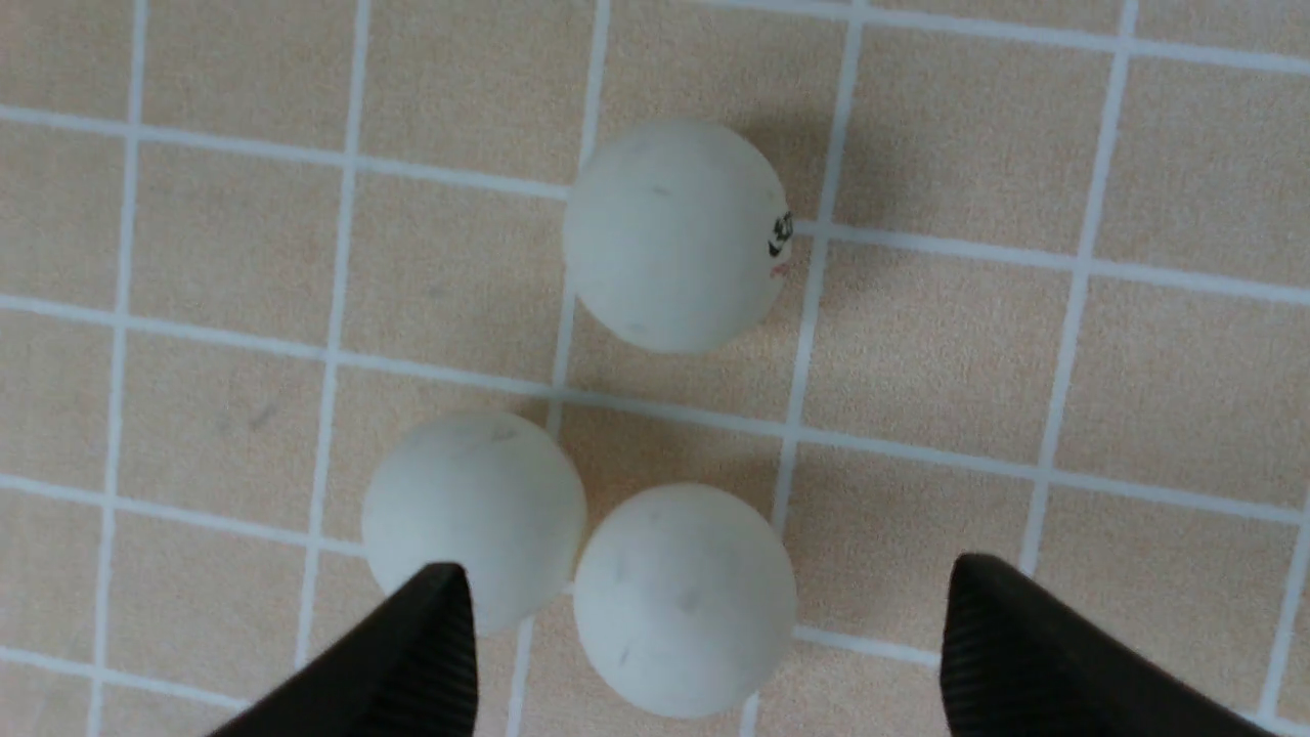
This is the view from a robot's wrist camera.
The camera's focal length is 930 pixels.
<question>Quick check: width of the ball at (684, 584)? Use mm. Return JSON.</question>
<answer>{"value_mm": 38}</answer>
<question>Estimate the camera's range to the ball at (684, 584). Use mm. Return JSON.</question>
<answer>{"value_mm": 150}</answer>
